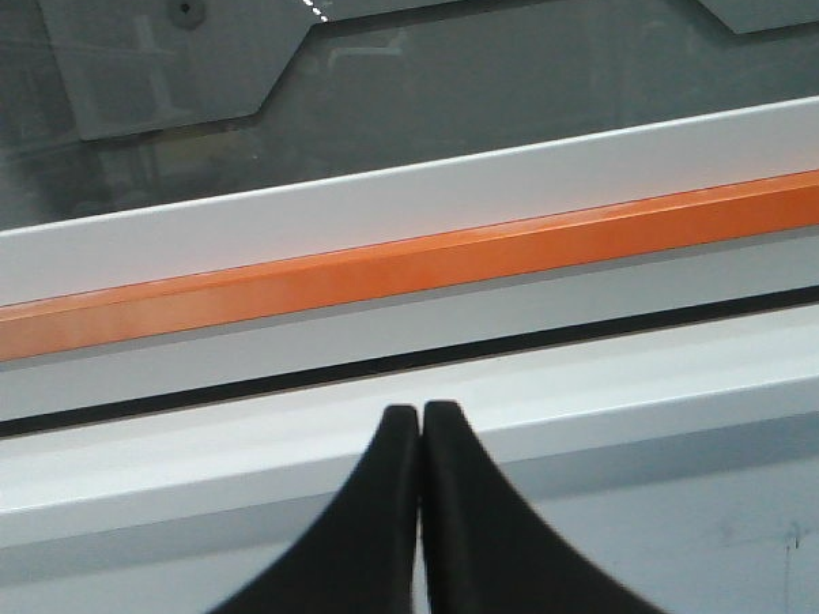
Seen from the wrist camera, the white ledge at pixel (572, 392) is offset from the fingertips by 8cm right.
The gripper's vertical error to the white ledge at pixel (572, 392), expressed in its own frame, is 10cm down.
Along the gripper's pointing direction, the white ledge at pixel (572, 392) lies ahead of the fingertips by 17cm.
